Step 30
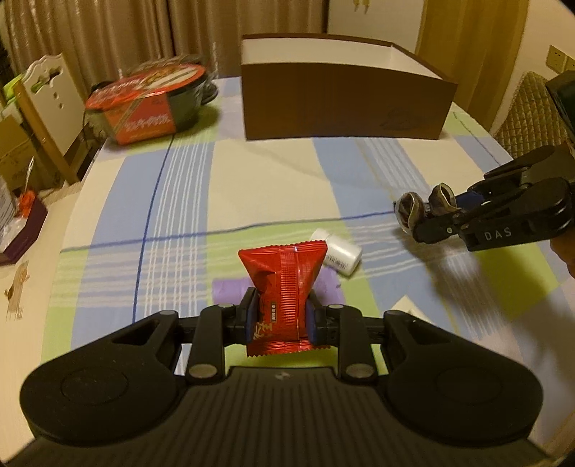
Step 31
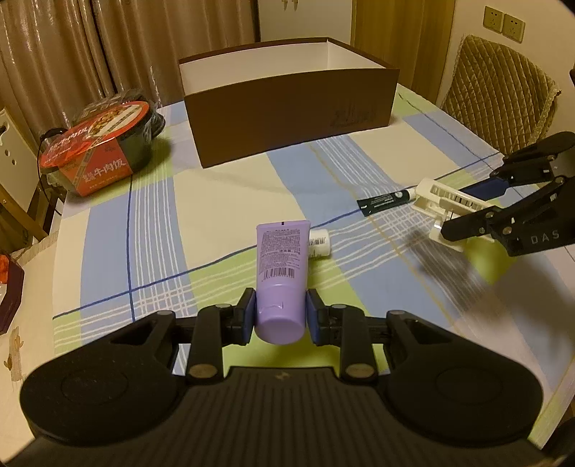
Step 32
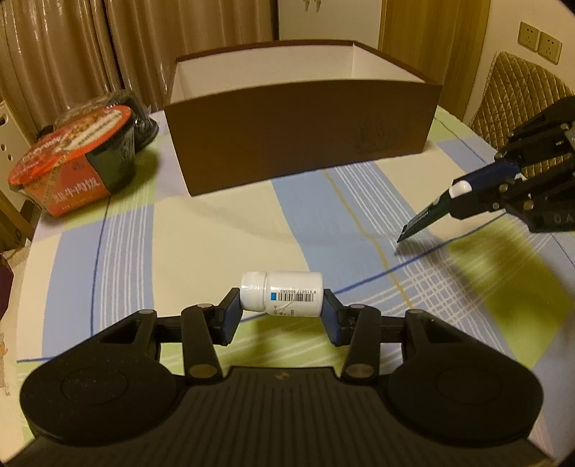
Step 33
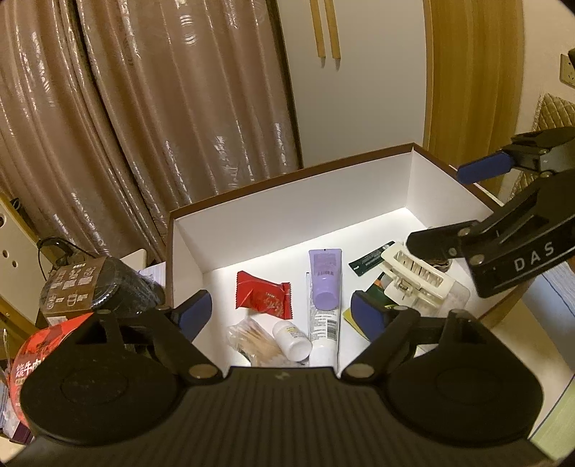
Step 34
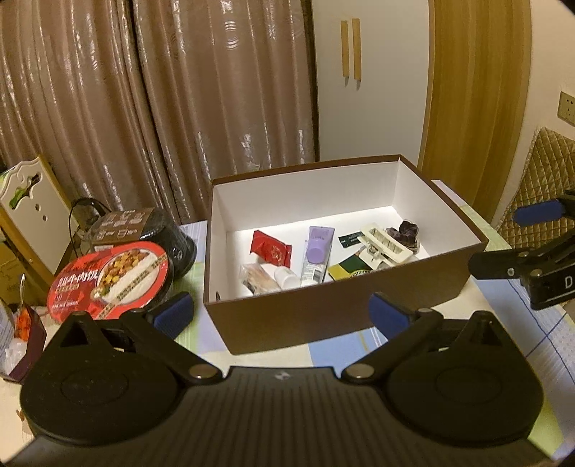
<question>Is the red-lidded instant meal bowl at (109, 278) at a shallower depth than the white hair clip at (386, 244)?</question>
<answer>yep</answer>
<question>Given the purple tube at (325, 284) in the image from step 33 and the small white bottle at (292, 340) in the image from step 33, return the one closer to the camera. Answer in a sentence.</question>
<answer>I'd say the small white bottle.</answer>
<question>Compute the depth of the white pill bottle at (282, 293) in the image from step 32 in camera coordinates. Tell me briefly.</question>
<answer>About 14.1 cm from the camera.</answer>
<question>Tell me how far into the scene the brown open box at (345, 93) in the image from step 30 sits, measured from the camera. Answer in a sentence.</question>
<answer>The depth is 33.0 cm.</answer>
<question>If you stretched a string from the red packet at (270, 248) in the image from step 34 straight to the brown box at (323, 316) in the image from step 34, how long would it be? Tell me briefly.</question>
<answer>About 16.1 cm, straight-line.</answer>
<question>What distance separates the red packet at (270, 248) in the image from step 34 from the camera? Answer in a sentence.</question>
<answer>It's roughly 41.1 cm from the lens.</answer>
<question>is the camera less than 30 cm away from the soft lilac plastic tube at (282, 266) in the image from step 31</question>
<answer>yep</answer>
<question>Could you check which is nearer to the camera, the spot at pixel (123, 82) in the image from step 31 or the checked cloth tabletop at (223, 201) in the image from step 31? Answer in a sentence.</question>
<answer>The checked cloth tabletop at (223, 201) in the image from step 31 is closest.</answer>
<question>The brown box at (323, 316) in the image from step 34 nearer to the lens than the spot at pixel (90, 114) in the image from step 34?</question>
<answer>yep</answer>
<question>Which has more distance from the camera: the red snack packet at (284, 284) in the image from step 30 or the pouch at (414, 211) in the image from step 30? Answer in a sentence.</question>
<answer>The pouch is more distant.</answer>
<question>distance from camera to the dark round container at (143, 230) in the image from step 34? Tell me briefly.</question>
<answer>Roughly 37.4 cm from the viewpoint.</answer>
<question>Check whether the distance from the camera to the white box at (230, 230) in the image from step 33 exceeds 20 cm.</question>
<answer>yep</answer>
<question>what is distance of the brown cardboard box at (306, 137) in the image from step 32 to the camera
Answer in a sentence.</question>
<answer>Its depth is about 28.7 cm.</answer>
